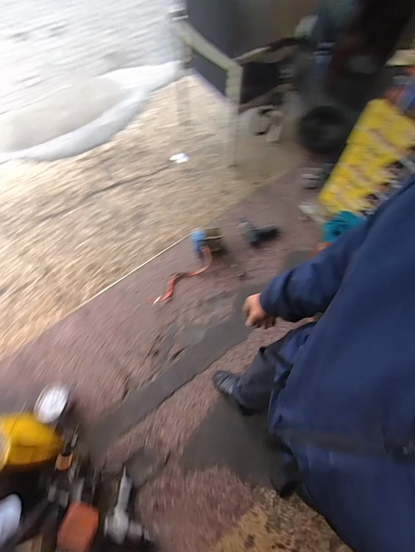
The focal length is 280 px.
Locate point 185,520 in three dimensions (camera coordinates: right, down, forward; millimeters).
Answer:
(-85, 971, 1114)

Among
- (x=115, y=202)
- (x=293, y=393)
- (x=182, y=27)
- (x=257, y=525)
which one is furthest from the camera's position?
(x=115, y=202)

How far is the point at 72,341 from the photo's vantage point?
1388 mm

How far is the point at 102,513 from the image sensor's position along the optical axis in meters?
1.063

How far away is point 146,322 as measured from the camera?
1.443 m

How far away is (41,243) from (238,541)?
1743 millimetres

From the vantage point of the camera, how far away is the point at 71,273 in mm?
1544

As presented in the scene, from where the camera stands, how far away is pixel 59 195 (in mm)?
1790

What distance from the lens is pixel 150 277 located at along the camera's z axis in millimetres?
1549

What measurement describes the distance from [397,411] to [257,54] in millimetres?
1694

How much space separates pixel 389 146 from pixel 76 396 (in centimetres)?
191.8

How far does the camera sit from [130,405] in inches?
49.98

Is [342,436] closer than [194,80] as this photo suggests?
Yes

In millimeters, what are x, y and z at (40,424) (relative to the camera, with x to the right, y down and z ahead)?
(-685, 613, 1153)

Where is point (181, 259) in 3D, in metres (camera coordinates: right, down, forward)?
(-0.148, -0.096, 1.613)

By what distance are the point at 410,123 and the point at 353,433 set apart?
1548 mm

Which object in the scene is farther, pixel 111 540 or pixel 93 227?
pixel 93 227

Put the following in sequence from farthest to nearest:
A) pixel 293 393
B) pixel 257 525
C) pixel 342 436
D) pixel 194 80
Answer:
pixel 194 80 → pixel 257 525 → pixel 293 393 → pixel 342 436

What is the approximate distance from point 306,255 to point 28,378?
1580 mm

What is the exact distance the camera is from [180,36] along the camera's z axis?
1.535 m

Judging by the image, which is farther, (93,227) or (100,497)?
(93,227)

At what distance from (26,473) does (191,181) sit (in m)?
1.736

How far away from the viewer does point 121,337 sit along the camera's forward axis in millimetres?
1408
